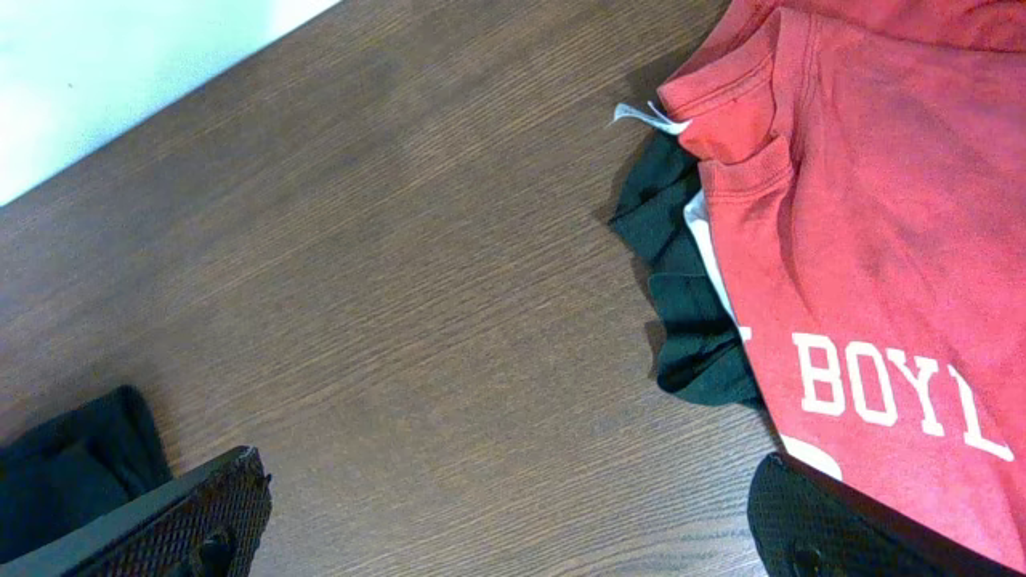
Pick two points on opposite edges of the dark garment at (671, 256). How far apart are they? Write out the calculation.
Real size ≈ 15.0 cm
Opposite edges: (643, 152), (711, 404)
Size in the image = √((711 - 643)² + (404 - 152)²) = 261 px
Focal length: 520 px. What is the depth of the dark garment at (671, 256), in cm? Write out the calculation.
Depth = focal length · real size / size in the image = 520 · 15.0 / 261 = 29.9 cm
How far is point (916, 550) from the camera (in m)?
0.060
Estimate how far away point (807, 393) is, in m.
0.268
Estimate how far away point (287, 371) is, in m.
0.348
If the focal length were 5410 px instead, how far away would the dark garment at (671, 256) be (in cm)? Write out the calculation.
Depth = focal length · real size / size in the image = 5410 · 15.0 / 261 = 310.9 cm
